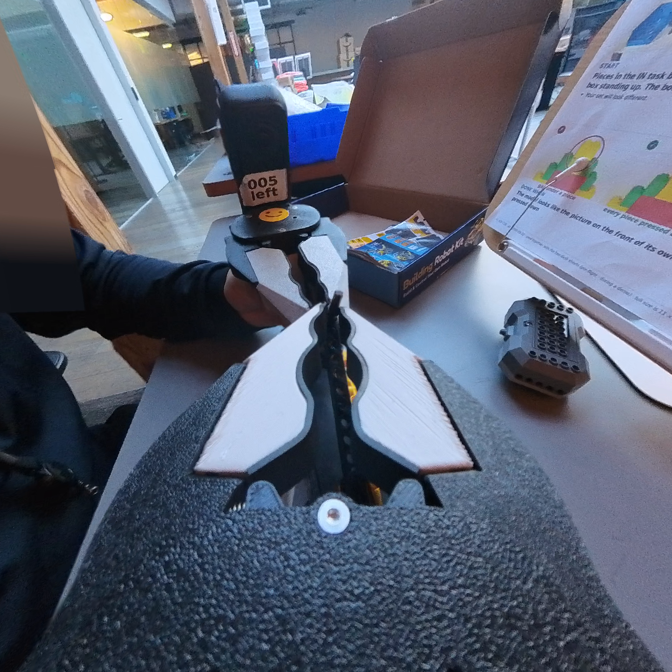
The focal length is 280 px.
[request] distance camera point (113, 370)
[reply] Looking through the camera, point (113, 370) is about 1.40 metres away.
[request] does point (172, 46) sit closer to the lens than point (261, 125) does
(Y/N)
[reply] N
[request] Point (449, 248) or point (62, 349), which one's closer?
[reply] Weighing point (62, 349) against point (449, 248) for camera distance, the nearer is point (449, 248).
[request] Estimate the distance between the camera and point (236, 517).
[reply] The photo places point (236, 517) at a depth of 0.05 metres.
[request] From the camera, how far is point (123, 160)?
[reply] From where the picture was taken, point (123, 160) is about 4.24 metres away.
